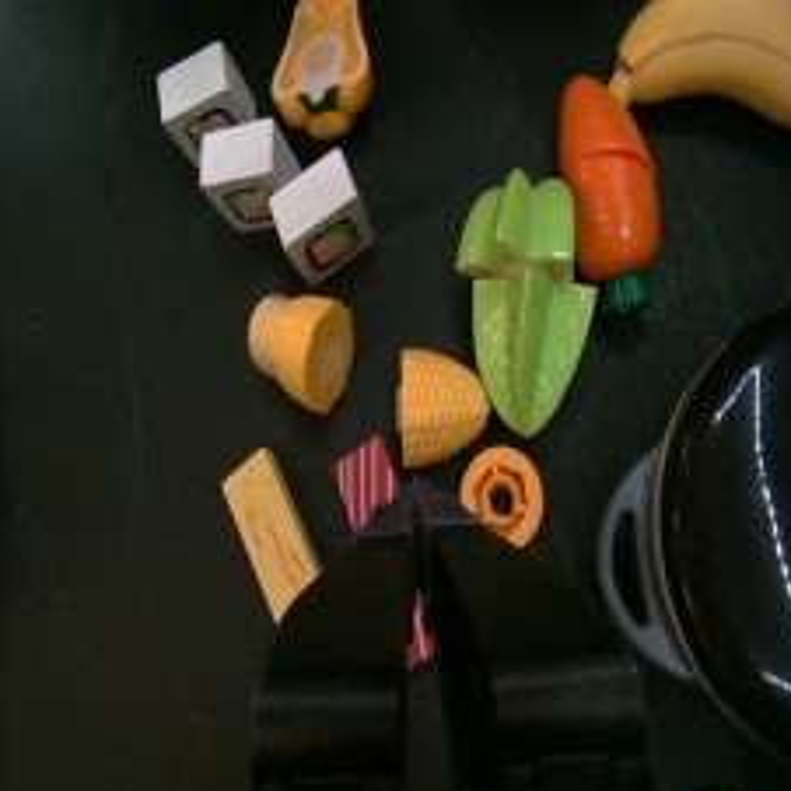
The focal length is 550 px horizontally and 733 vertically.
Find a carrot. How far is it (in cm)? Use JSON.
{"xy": [603, 169], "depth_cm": 22.0}
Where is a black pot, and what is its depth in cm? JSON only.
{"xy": [750, 491], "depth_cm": 15.5}
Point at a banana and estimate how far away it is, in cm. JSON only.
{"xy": [726, 50], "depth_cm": 22.0}
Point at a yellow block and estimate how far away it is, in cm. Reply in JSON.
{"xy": [274, 533], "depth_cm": 25.4}
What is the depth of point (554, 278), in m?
0.219
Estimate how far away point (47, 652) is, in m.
0.288
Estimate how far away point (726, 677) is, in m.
0.157
